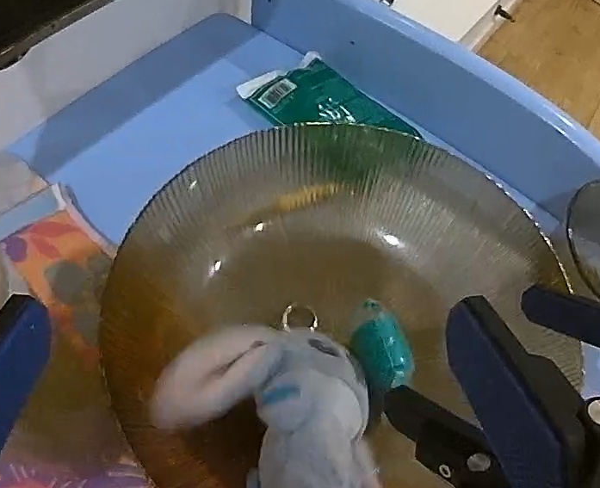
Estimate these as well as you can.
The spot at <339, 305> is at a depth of 13.6 inches.
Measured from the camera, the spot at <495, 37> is 72.7 inches away.
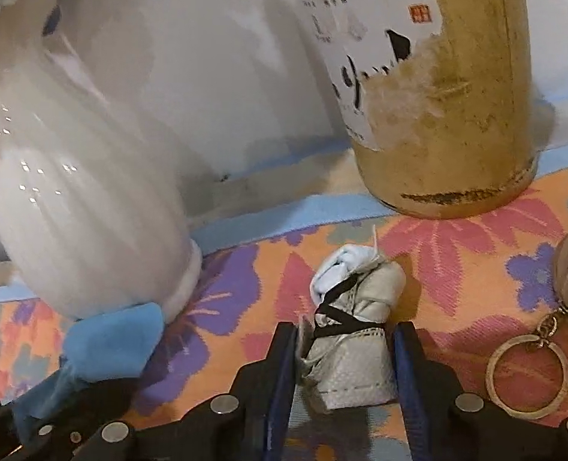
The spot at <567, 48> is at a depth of 6.5 inches.
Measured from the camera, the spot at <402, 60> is 4.5 inches away.
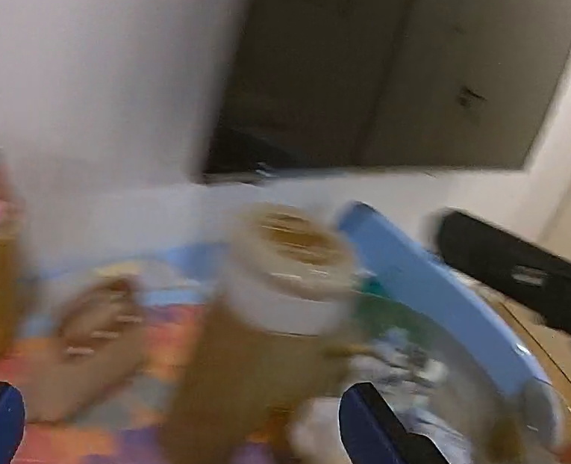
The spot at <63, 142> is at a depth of 13.3 inches.
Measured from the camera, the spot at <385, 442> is 3.4 inches away.
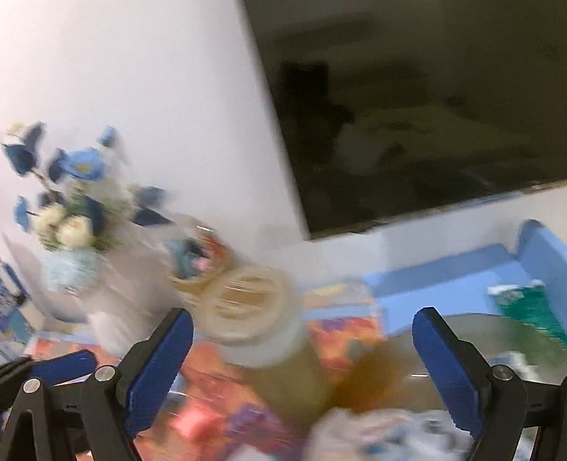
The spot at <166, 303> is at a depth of 20.6 inches.
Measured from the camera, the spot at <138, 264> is 18.9 inches away.
